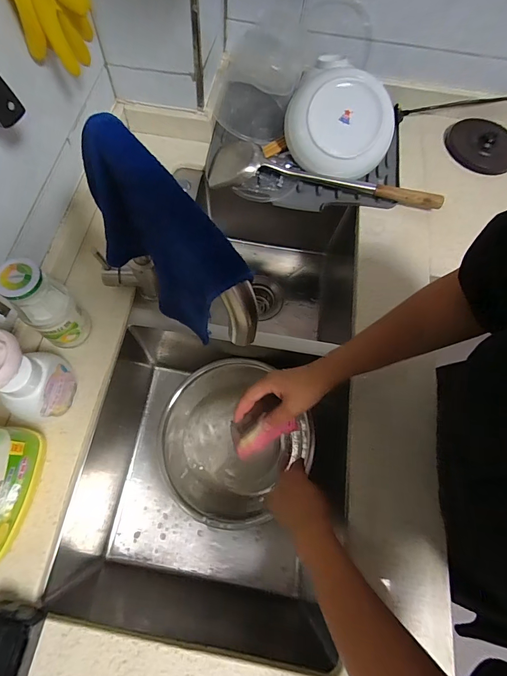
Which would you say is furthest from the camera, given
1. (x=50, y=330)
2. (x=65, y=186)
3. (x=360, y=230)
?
(x=360, y=230)

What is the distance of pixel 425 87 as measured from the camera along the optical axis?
704mm

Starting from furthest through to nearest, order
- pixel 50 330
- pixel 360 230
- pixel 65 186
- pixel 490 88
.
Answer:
pixel 490 88 → pixel 360 230 → pixel 65 186 → pixel 50 330

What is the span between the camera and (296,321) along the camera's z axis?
77.3cm

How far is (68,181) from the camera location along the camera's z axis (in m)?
0.526

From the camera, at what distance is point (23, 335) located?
47.1 cm

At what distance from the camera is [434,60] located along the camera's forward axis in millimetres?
666

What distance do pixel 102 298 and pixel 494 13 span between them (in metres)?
0.826

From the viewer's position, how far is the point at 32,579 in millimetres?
420

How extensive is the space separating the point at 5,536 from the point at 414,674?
1.345ft

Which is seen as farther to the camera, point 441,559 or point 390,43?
point 390,43

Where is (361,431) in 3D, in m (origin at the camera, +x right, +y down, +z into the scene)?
(0.151, 0.129, 0.526)

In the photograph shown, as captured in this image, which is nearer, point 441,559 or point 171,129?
point 441,559

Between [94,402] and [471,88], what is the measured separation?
2.987 feet

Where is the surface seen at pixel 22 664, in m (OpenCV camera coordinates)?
(-0.242, 0.337, 0.380)

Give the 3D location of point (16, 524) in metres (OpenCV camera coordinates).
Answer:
(-0.268, 0.207, 0.400)

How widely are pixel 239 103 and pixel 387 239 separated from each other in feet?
1.344

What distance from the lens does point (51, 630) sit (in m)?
0.408

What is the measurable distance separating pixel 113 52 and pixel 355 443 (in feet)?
2.357

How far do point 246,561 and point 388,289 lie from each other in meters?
0.518

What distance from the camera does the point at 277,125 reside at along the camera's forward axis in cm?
70.5

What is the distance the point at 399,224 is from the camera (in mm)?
645

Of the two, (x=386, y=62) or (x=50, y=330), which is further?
(x=386, y=62)
